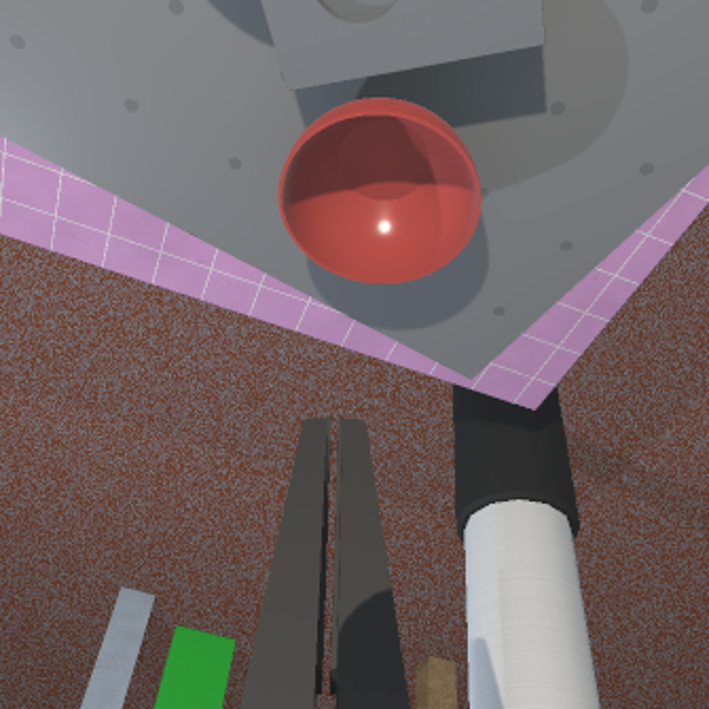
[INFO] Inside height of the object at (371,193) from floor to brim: 4.0 centimetres
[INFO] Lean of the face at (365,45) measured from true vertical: 90°
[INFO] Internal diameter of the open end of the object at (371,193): 9.1 centimetres
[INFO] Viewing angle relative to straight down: 45°
